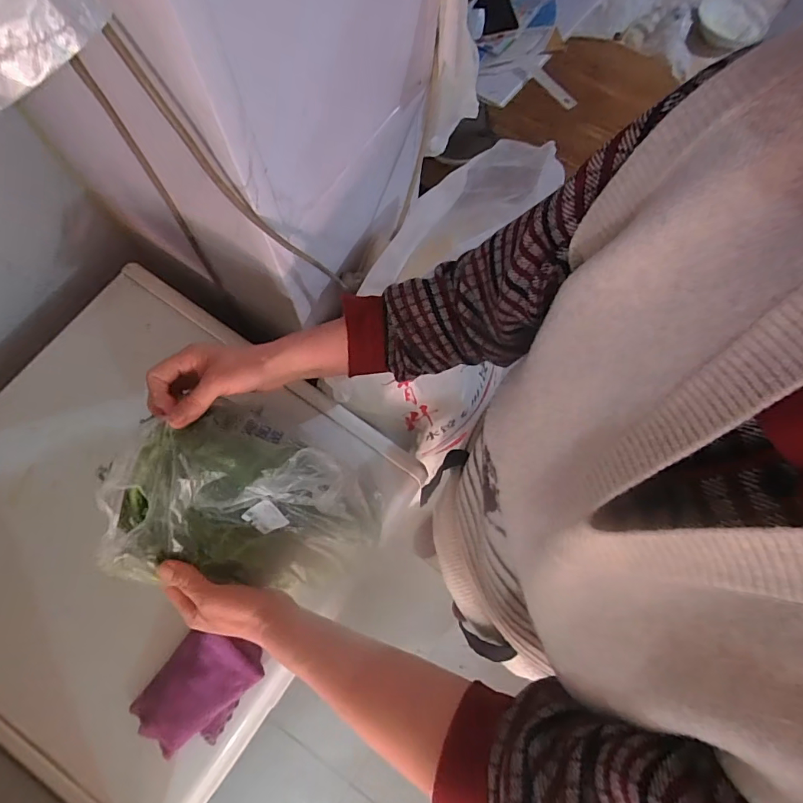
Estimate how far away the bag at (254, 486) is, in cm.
48.8
